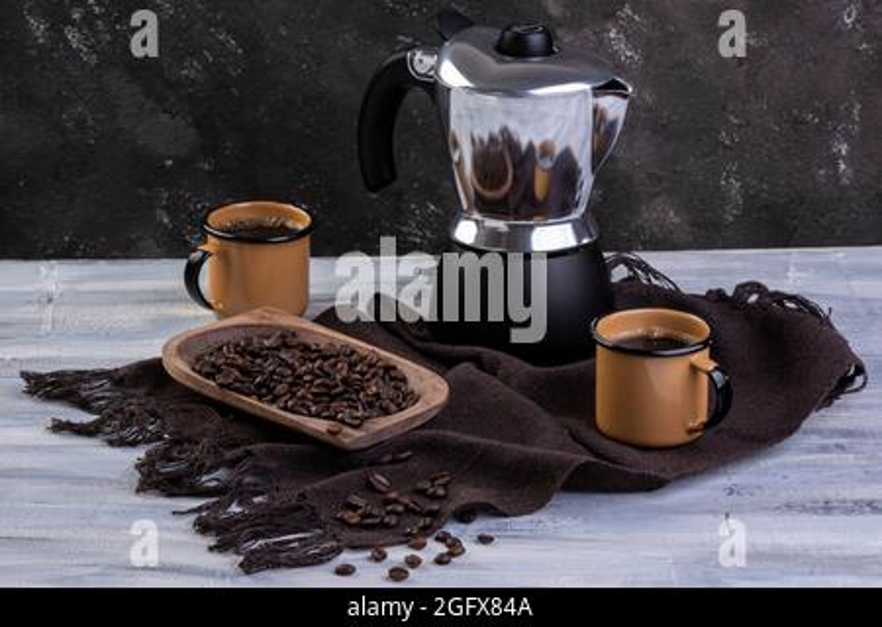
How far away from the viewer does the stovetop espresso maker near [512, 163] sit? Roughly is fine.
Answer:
That's 179 cm.
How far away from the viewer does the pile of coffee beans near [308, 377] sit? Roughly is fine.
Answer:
That's 176 cm.
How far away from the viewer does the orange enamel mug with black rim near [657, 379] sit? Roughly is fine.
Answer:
That's 171 cm.
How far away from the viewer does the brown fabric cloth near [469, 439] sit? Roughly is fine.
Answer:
That's 170 cm.
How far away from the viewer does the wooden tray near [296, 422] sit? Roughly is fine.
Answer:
That's 171 cm.
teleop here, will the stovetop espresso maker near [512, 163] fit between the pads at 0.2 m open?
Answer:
Yep.
